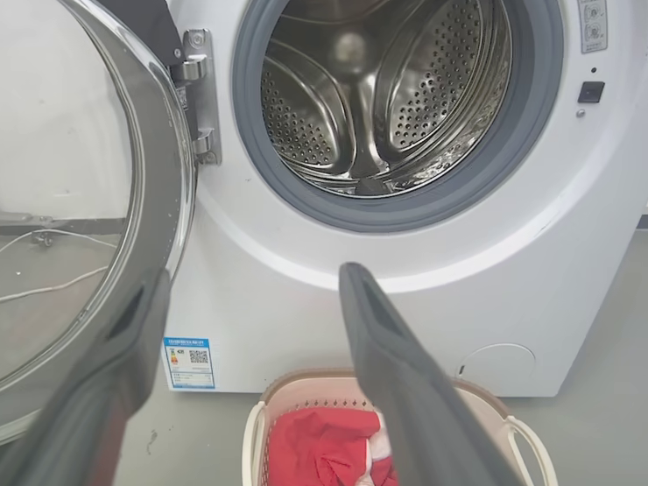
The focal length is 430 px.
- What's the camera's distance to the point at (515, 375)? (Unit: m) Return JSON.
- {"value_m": 0.670}
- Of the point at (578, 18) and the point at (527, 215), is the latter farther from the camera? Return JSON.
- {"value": true}
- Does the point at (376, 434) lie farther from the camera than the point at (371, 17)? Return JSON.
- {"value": false}
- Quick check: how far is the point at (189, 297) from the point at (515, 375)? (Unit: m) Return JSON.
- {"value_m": 0.493}
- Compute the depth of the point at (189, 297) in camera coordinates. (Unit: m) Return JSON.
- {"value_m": 0.567}
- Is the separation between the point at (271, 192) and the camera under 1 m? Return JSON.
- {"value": true}
